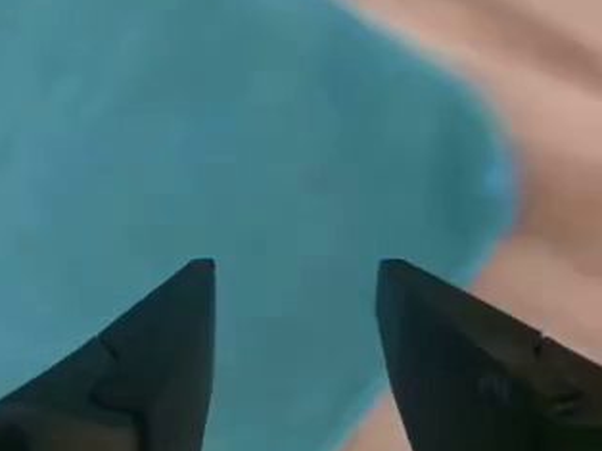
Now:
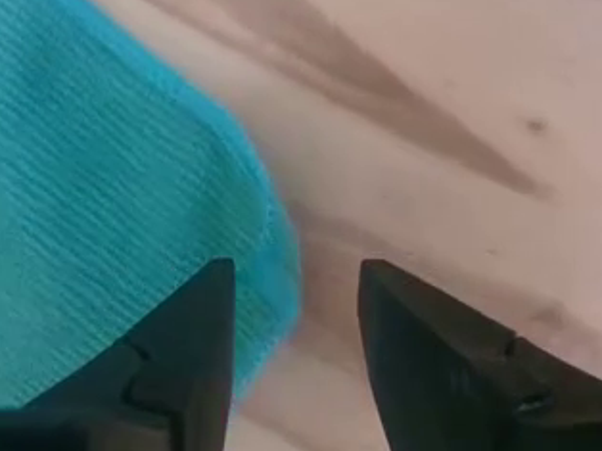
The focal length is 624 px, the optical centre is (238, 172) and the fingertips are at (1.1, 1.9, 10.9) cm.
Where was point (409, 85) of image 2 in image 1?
[592, 50]
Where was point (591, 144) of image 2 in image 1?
out of view
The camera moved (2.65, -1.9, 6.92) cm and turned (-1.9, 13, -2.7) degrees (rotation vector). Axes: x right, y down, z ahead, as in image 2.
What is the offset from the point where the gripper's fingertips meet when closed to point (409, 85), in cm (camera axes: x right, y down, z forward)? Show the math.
Same point in image 1: (592, 50)
Lens distortion: small
With the camera's turn undone = (592, 50) rotated by (1.9, -13, 2.7) degrees = (430, 53)
Shift in y = 53 - 85 = -32 px
Pixels from centre = 53 - 172 = -119 px
Depth = (focal length * move down - pixels from centre * move ahead) / shift = (624 * (-1.9) - (-119) * 6.92) / (-32) = (-1185.6 - (-823.48)) / (-32) = -362.12 / (-32) = 11.3 cm
Right of the camera = (x - centre x) * depth / focal length = (409 - 238) * 11.3 / 624 = 3.1 cm
Down from the camera = (y - centre y) * depth / focal length = (85 - 172) * 11.3 / 624 = -1.6 cm
From the fingertips = (right, down, depth) - fingertips = (3.1, -1.6, 11.3) - (1.1, 1.9, 10.9) = (2.0, -3.5, 0.4) cm
If I closed now, would that point be between the fingertips? no
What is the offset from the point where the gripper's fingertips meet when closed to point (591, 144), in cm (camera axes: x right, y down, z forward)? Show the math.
Same point in image 1: out of view, so can't triangulate
Depth by eye ≈ 11.9 cm
Right of the camera = (x - centre x) * depth / focal length = (591 - 238) * 11.9 / 624 = 6.7 cm
Down from the camera = (y - centre y) * depth / focal length = (144 - 172) * 11.9 / 624 = -0.5 cm
From the fingertips = (right, down, depth) - fingertips = (6.7, -0.5, 11.9) - (1.1, 1.9, 10.9) = (5.6, -2.4, 1.0) cm
If I closed now, would that point be between the fingertips? no
